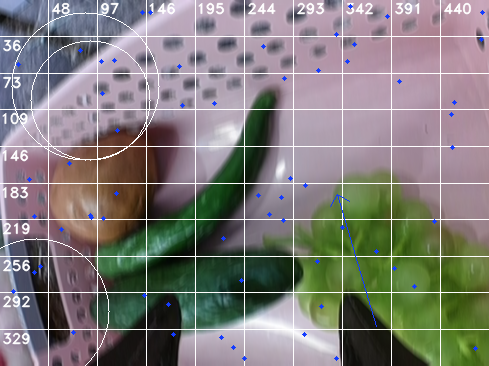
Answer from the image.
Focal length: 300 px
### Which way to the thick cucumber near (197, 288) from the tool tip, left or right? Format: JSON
{"estimate": "left"}

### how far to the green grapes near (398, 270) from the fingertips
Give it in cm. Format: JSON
{"estimate_cm": 5.0}

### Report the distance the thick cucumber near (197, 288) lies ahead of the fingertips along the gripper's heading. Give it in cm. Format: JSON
{"estimate_cm": 2.1}

